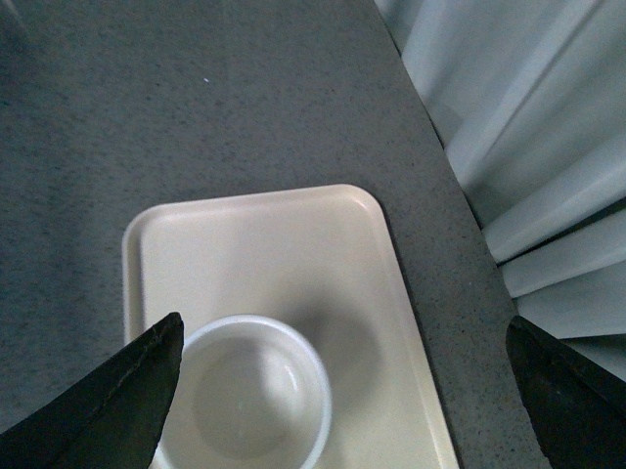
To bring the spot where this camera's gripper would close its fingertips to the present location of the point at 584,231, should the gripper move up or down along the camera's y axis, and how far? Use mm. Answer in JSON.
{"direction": "up", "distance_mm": 28}

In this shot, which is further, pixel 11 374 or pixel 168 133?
pixel 168 133

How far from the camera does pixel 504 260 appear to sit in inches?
13.84

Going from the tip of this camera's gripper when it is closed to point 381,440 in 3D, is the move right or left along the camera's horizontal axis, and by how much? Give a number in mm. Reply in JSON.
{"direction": "right", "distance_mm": 42}

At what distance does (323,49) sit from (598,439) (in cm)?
45.4

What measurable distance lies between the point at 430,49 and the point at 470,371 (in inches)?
12.06

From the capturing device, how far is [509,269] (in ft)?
1.135

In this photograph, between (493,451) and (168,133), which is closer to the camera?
(493,451)

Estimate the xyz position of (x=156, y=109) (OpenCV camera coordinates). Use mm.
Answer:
(-149, -123, 368)

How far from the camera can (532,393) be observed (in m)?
0.089

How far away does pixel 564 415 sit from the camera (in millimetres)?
79

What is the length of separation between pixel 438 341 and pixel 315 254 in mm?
125

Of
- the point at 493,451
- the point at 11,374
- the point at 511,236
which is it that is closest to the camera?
the point at 11,374

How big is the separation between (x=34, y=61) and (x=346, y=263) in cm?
35.0

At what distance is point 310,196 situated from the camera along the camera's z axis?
353 millimetres

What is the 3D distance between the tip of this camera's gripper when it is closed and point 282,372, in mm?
207

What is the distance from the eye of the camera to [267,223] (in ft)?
1.113

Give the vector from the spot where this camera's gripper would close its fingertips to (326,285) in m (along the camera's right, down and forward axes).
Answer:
(0.003, 0.016, 0.224)

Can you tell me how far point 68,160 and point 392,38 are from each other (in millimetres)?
388

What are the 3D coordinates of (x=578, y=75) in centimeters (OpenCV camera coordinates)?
(17.9, -11.0, 26.0)

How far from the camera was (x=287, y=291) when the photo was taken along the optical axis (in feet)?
1.039

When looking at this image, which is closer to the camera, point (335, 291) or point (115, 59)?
point (335, 291)

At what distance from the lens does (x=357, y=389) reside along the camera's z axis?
0.964ft

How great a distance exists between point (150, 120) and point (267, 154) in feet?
0.373

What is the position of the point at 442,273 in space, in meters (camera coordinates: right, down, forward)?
(0.115, 0.030, 0.346)

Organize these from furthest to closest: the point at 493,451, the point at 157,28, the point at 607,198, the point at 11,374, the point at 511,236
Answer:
the point at 157,28 → the point at 511,236 → the point at 493,451 → the point at 11,374 → the point at 607,198

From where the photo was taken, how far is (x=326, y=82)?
423 mm
